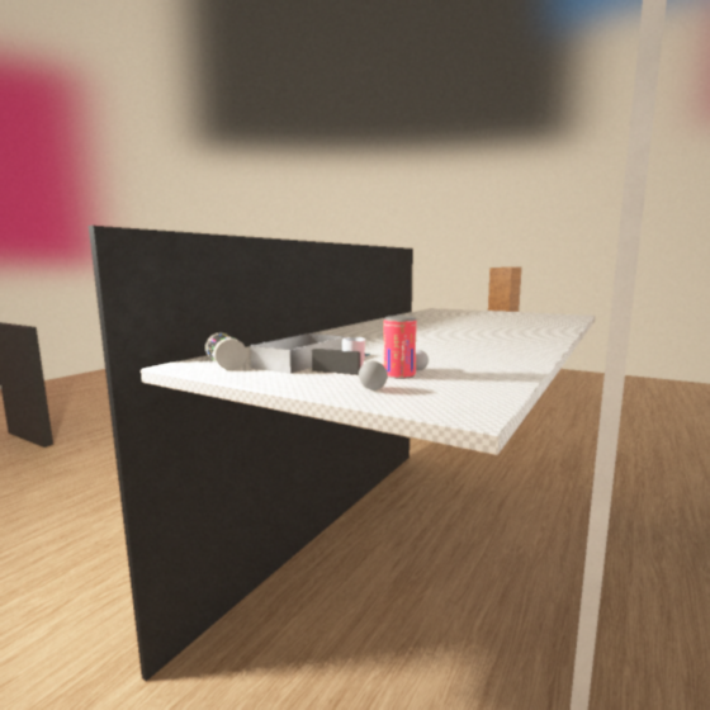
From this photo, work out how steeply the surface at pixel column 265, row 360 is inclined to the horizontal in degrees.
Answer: 90 deg
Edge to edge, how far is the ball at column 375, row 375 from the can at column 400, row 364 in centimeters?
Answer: 6.3 cm
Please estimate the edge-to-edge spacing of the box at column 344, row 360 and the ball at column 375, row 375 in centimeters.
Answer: 8.6 cm
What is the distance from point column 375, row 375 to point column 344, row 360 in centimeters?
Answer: 16.0 cm
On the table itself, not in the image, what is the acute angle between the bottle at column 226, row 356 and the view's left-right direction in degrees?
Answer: 62 deg
